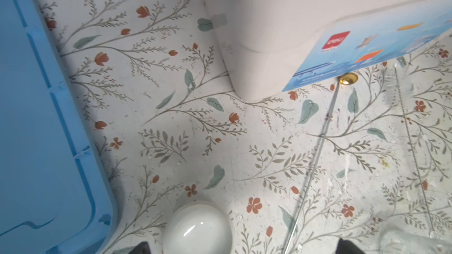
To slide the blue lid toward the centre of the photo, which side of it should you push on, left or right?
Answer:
Left.
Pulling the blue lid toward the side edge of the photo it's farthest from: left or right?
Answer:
Right.
